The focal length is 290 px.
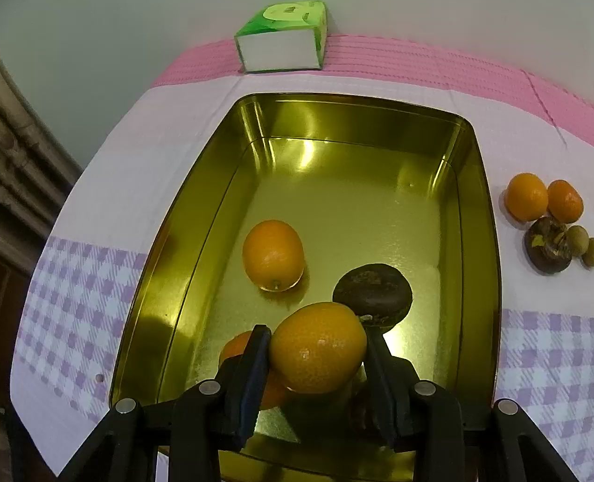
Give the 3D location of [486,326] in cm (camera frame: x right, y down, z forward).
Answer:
(9.0, 4.0, 11.1)

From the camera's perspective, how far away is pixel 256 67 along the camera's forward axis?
302mm

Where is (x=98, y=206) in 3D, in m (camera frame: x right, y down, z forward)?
(-0.198, -0.037, 0.234)

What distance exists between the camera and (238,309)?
6.63 inches

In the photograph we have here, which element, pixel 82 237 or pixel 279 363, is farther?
pixel 82 237

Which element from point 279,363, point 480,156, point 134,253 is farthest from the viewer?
point 134,253

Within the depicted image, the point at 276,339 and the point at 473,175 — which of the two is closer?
the point at 276,339

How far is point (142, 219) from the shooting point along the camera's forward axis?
214mm

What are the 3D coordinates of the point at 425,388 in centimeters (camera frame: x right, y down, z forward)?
(3.6, 4.2, 6.9)

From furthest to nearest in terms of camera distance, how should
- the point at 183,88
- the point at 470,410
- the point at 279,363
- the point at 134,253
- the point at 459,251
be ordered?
the point at 183,88
the point at 134,253
the point at 459,251
the point at 279,363
the point at 470,410

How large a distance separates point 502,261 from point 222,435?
0.194 metres

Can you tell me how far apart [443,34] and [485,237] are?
0.369 meters

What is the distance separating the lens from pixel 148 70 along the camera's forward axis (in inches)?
17.90

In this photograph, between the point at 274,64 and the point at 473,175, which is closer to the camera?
the point at 473,175

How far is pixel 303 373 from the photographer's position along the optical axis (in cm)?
9.4

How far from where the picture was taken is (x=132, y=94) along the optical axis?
20.30 inches

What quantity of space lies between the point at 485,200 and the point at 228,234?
0.164m

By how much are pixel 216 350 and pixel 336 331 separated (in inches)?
3.63

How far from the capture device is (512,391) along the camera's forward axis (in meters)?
0.119

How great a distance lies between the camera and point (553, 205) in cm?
16.0

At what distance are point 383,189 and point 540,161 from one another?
0.606 feet

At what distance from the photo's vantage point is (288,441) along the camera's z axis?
0.127 metres

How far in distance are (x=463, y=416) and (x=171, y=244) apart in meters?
0.159
